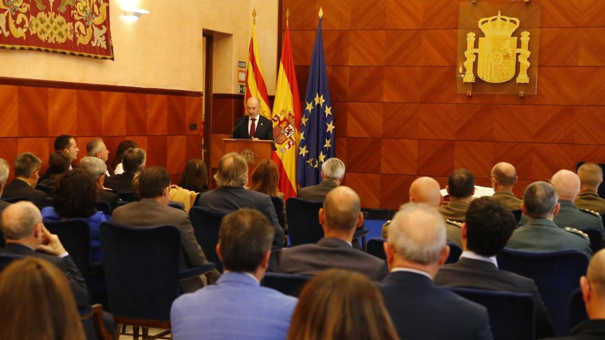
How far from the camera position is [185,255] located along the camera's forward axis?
427 cm

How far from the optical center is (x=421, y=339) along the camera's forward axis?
2.21 m

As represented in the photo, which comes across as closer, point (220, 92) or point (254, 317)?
point (254, 317)

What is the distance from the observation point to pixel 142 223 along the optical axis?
4223mm

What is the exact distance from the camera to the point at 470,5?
1029cm

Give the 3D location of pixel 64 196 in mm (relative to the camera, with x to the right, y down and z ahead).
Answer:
(-1449, 163, 4151)

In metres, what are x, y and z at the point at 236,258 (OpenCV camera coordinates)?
(-0.23, 0.31, 2.37)

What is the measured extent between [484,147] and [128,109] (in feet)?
17.3

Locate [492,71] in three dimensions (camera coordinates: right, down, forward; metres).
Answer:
(2.85, -1.48, 10.20)

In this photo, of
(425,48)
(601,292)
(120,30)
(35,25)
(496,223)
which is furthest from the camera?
(425,48)

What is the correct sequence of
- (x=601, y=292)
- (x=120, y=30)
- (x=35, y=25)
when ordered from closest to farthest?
1. (x=601, y=292)
2. (x=35, y=25)
3. (x=120, y=30)

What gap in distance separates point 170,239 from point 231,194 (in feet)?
4.46

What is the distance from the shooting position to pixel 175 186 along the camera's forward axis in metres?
5.94

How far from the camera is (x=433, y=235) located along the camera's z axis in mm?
2379

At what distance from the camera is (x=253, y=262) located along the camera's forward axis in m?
2.38

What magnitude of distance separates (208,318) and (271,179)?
3668 mm

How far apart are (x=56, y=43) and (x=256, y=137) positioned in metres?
3.28

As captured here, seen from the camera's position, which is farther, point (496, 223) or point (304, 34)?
point (304, 34)

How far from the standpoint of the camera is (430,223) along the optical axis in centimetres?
240

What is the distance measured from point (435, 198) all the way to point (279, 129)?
6.41 m

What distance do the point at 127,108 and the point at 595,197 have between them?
19.0ft

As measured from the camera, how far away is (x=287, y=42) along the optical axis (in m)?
10.8

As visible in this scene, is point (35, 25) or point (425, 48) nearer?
point (35, 25)
